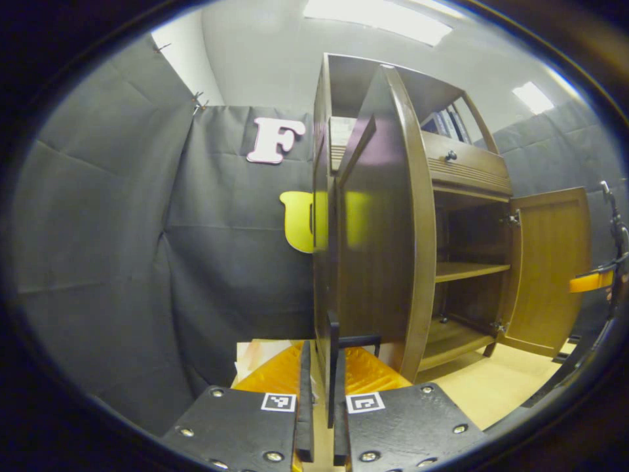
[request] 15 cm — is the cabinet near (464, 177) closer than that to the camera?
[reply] no
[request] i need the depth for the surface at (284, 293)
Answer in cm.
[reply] around 87.3 cm
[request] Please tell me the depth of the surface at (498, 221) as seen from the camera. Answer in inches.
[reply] around 17.8 in
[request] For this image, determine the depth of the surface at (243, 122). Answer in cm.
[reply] around 91.4 cm
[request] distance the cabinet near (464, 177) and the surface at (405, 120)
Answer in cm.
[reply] around 31.2 cm
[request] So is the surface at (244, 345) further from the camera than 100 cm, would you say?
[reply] no
